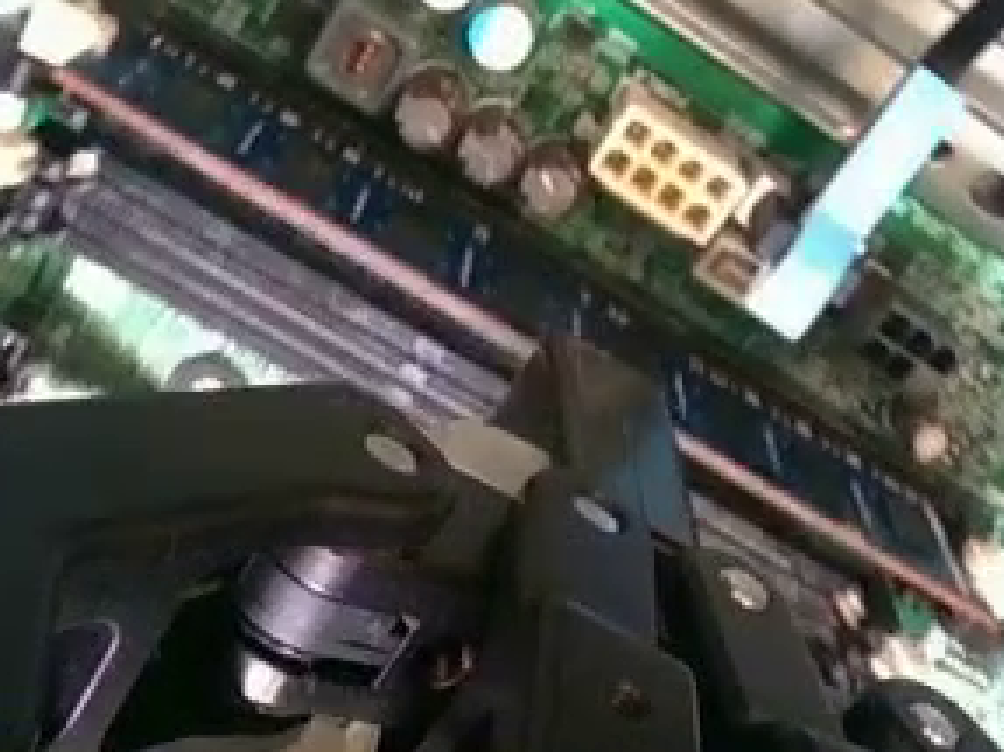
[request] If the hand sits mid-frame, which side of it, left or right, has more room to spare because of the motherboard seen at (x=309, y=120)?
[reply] Right
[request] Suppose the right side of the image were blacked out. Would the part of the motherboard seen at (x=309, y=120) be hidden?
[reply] No
